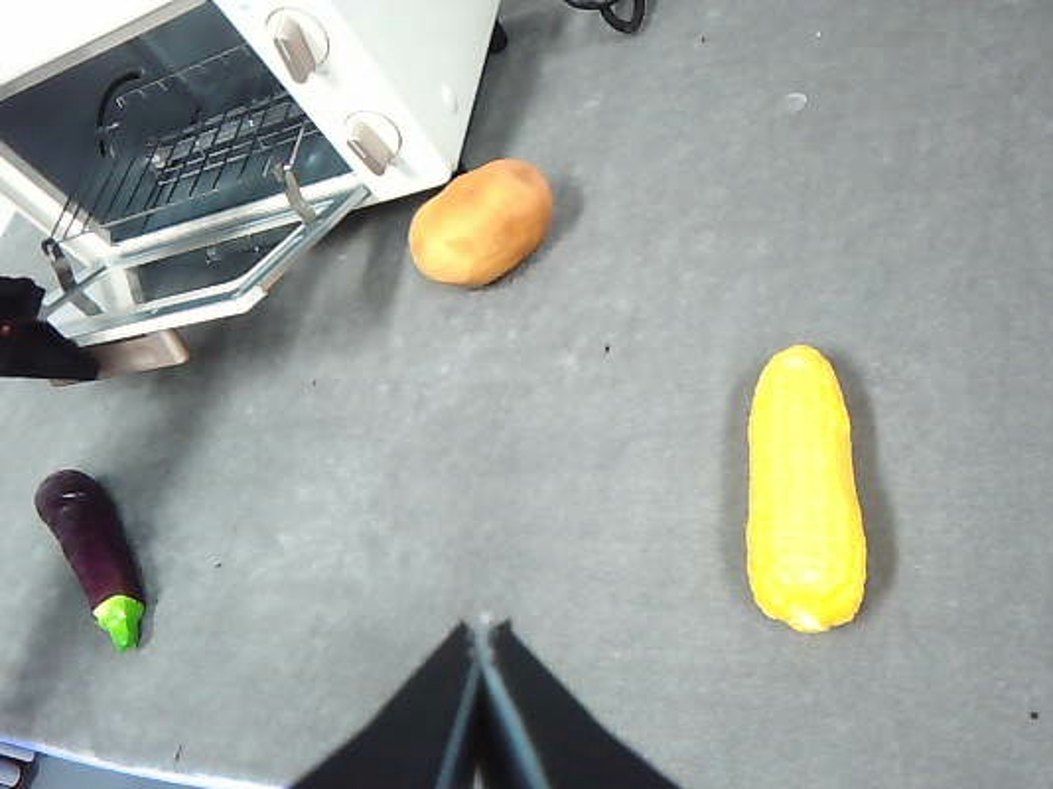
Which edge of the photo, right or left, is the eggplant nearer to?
left
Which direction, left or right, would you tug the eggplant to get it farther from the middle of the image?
left
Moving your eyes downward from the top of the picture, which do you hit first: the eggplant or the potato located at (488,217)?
the potato
